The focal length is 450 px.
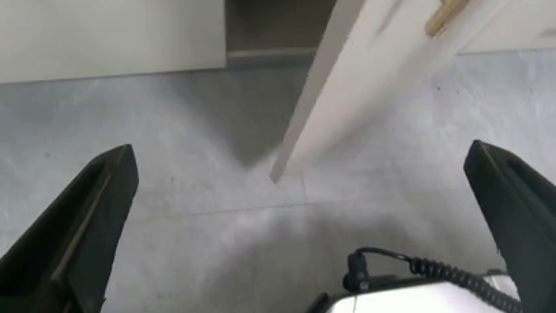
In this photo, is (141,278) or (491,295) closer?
(491,295)

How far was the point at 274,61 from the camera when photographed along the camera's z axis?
2.518ft

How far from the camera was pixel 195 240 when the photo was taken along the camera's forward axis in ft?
2.574

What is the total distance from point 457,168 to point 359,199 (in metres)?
0.209

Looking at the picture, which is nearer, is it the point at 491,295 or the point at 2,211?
the point at 491,295

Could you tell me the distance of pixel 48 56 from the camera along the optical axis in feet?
2.039

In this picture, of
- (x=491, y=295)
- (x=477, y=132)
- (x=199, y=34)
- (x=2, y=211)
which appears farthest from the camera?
(x=477, y=132)

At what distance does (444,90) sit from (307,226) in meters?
0.395

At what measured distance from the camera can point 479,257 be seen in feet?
2.703

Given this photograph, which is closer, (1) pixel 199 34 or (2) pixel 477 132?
(1) pixel 199 34

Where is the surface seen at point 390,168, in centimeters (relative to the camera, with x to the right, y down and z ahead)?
(21.3, 2.2, 85.3)

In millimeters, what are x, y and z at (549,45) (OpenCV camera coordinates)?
(497, -203, 827)

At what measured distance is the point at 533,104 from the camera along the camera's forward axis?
919 millimetres

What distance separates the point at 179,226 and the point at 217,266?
98 millimetres

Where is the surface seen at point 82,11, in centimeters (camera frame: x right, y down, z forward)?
(-23.7, -17.5, 53.9)

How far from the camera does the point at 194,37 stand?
642mm

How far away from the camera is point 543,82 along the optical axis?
36.70 inches

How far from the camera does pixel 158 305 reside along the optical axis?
75.2 cm

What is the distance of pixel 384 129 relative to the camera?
0.872 meters

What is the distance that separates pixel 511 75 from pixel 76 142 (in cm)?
86.6

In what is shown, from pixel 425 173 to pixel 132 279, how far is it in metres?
0.574

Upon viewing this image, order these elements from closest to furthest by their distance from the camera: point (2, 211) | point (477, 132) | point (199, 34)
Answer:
point (199, 34)
point (2, 211)
point (477, 132)

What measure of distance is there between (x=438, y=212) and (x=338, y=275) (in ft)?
0.740
